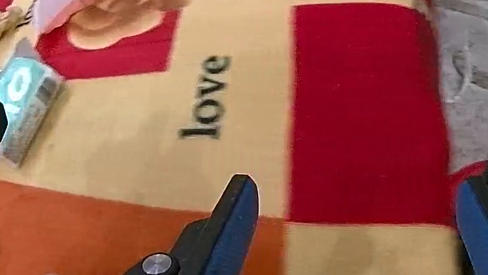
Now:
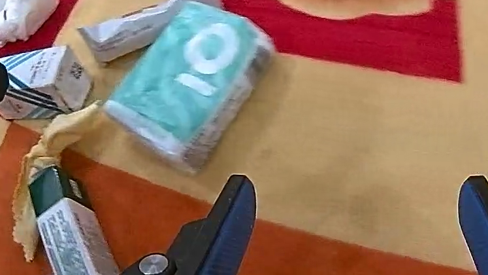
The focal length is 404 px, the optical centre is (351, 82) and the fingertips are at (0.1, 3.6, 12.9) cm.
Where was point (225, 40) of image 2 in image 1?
[25, 77]
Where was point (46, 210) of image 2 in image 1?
out of view
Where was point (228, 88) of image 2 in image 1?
[25, 107]
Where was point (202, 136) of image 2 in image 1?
[13, 140]
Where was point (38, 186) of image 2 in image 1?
out of view
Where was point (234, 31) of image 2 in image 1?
[30, 70]
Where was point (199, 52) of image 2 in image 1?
[13, 88]
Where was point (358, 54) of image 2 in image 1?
[109, 68]
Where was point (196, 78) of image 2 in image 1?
[11, 104]
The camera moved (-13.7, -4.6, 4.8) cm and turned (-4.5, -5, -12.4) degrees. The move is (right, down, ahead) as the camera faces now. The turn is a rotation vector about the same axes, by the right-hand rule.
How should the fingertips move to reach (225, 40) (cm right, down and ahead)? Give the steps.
In image 1: (25, 77)
Lens distortion: too large to triangulate
Depth ≈ 17.4 cm
Right of the camera ≈ -5.6 cm
Down from the camera ≈ -1.9 cm
Offset = (right, down, depth) - fingertips = (-5.6, -1.9, 17.4) - (0.1, 3.6, 12.9) = (-5.7, -5.5, 4.5) cm
Would closing now pinch that exact spot? no
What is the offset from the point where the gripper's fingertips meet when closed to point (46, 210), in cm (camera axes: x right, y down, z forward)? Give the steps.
In image 1: out of view, so can't triangulate
Depth ≈ 13.5 cm
Right of the camera ≈ -13.6 cm
Down from the camera ≈ 5.7 cm
Offset = (right, down, depth) - fingertips = (-13.6, 5.7, 13.5) - (0.1, 3.6, 12.9) = (-13.7, 2.1, 0.6) cm
Would closing now pinch that exact spot? no
